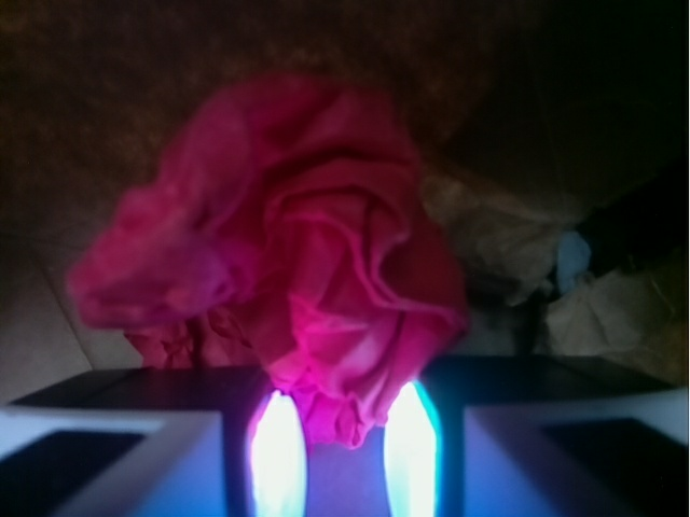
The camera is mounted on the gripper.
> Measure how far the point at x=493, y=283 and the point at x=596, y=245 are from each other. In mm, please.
I get 18 mm.
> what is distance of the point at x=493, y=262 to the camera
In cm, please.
6.3 cm.
